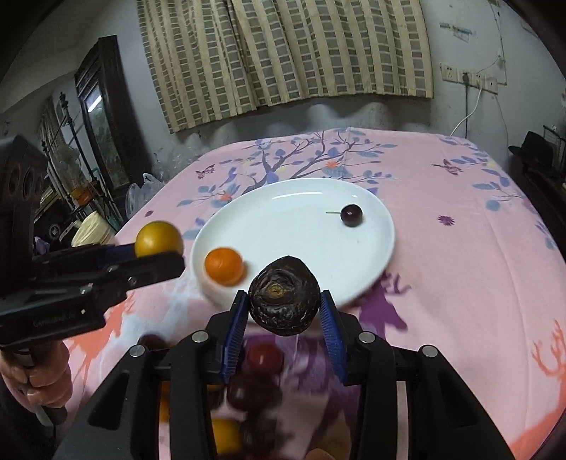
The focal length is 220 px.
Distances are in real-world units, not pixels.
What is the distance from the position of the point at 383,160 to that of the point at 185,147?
1.19 meters

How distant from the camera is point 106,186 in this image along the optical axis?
4.670ft

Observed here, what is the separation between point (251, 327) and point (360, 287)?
0.369 feet

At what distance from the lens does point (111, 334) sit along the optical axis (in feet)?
0.74

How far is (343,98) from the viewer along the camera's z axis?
0.82 m

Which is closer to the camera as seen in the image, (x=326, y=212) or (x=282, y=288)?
(x=282, y=288)

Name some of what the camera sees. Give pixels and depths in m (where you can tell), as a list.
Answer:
- small orange tangerine (224,266): 0.226 m
- dark cabinet (103,117)

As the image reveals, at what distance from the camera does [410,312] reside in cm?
17.6

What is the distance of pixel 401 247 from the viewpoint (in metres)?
0.24

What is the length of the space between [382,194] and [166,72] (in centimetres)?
133.5

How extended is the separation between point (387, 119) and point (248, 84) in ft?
2.10

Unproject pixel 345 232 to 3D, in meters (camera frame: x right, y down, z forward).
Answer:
(0.079, -0.012, 0.274)

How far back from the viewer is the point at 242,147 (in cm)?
63.2

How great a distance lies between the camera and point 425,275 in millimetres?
200

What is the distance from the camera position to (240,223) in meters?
0.34

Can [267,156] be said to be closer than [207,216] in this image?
No

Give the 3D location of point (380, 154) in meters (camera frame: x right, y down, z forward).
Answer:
(0.216, -0.194, 0.428)

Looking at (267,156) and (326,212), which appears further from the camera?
(267,156)
